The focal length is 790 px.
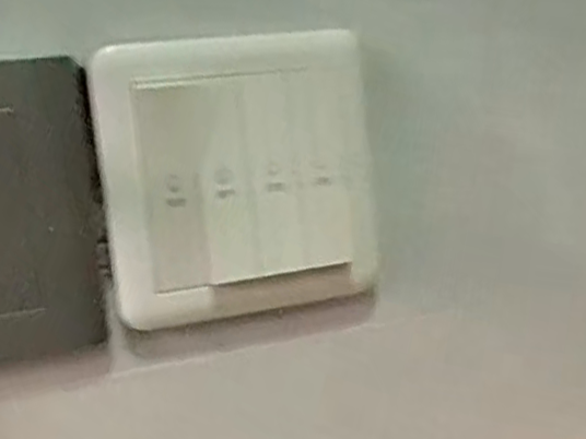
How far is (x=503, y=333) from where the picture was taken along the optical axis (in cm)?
29.9

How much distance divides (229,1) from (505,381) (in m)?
0.182

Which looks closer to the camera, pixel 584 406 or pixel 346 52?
pixel 346 52

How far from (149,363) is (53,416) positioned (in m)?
0.033

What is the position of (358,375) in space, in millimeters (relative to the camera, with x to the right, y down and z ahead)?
(23, 54, 275)

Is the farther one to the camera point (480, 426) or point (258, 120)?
point (480, 426)

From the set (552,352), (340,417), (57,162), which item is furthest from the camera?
(552,352)

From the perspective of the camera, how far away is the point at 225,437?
10.22 inches

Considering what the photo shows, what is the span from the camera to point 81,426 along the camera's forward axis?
24.4 centimetres

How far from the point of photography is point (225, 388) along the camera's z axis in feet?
0.840

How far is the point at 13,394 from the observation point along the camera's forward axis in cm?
23.6

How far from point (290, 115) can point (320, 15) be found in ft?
0.153

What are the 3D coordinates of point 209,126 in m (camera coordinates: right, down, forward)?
(-0.025, -0.028, 0.237)

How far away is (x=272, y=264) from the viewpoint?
0.804 ft

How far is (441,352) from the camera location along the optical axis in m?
0.290

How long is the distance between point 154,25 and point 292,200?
155 mm

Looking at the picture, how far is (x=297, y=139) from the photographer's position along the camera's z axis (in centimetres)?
24.6

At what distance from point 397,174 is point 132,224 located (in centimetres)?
9.0

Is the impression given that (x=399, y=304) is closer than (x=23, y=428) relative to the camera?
No

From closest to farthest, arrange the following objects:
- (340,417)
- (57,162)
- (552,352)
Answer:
(57,162) → (340,417) → (552,352)

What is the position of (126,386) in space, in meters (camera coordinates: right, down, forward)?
(-0.052, 0.052, 0.247)

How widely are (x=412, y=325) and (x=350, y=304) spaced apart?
0.030 metres

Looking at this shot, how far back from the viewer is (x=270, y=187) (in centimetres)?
24.4
